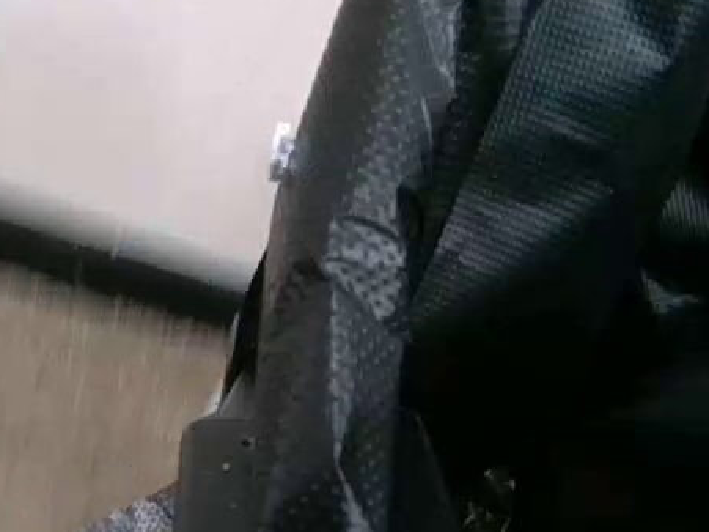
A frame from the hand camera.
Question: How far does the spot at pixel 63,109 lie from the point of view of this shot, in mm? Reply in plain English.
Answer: That's 516 millimeters.

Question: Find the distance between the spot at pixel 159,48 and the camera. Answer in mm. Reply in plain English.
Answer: Approximately 502 millimeters.

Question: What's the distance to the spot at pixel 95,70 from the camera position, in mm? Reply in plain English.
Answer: 504 millimeters, roughly.

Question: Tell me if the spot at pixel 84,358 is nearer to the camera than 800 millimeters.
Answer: Yes

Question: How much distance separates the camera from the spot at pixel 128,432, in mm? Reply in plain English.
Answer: The depth is 539 millimeters.

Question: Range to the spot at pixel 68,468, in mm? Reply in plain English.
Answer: The spot at pixel 68,468 sits about 501 millimeters away.

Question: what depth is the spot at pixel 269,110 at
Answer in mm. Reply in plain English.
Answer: Close to 538 millimeters.

